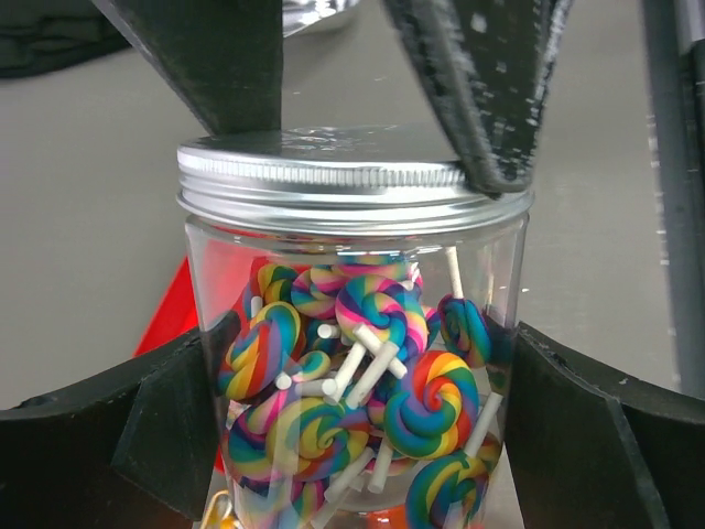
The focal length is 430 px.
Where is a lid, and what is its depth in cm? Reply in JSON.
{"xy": [324, 181], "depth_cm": 6.9}
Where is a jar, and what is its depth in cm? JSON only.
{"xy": [356, 276], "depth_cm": 7.8}
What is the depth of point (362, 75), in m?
0.427
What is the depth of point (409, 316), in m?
0.080
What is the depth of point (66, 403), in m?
0.071
